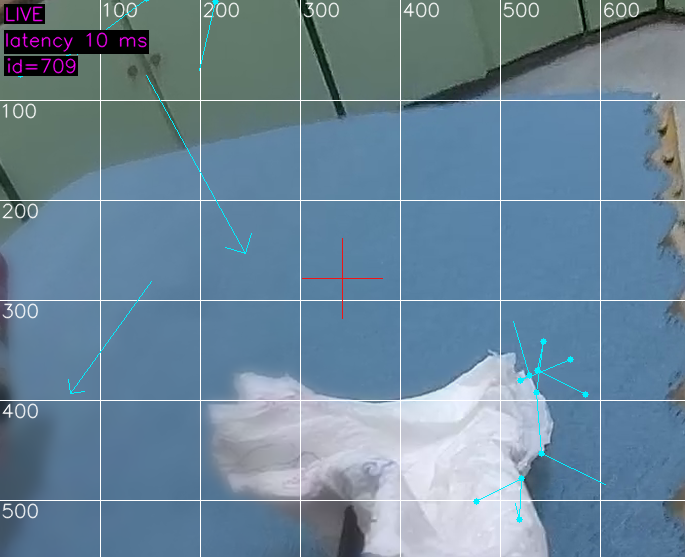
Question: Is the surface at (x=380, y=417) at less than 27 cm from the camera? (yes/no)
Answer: Yes

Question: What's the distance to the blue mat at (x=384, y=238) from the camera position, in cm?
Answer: That's 29.4 cm.

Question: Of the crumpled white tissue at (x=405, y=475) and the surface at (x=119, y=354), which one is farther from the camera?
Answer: That's the surface at (x=119, y=354).

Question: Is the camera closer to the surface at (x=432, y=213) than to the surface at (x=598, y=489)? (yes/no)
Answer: No

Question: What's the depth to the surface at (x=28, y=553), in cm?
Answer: 20.8 cm from the camera.

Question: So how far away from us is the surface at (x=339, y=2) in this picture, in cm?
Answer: Depth: 157.0 cm.

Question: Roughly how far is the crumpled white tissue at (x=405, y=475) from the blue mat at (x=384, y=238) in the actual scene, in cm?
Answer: It comes to 19.1 cm.

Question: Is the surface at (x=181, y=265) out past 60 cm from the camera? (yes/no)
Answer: No

